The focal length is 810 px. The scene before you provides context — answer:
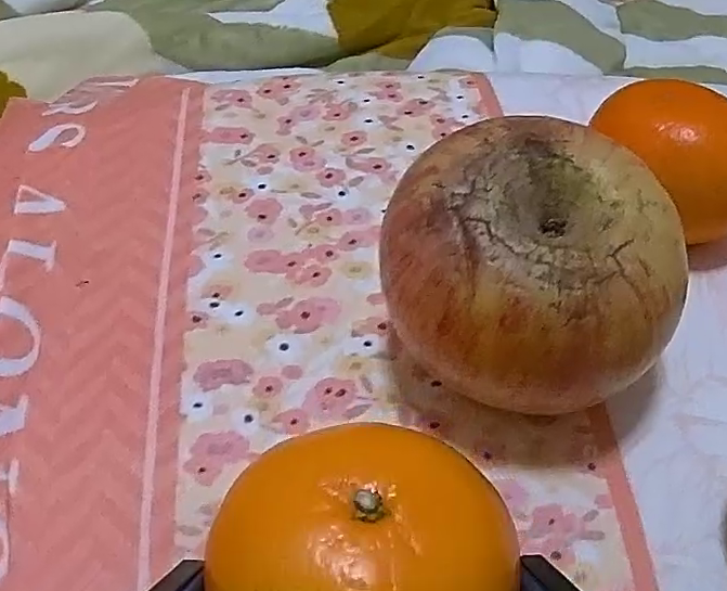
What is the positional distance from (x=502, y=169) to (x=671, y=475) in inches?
3.39

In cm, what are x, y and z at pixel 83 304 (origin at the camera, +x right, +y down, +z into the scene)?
(-7.8, 0.1, 21.9)

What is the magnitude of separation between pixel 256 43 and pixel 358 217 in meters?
0.461

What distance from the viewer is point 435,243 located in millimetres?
167

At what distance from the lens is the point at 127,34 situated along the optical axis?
637mm

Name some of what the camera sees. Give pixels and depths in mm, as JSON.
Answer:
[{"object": "pink towel", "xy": [64, 333], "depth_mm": 211}]

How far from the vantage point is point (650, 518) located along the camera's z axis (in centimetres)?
17.9

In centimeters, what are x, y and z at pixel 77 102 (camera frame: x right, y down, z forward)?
(-10.8, -7.6, 29.1)

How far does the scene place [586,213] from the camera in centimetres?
16.9

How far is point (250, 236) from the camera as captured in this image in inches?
9.54

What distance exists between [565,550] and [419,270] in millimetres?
71

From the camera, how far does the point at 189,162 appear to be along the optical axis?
266 millimetres

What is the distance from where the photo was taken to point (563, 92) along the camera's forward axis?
0.995ft

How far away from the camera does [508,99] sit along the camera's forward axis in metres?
0.298

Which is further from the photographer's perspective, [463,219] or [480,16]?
[480,16]

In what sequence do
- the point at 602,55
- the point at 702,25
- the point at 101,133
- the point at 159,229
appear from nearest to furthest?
the point at 159,229
the point at 101,133
the point at 602,55
the point at 702,25

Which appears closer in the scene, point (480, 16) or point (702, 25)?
point (480, 16)
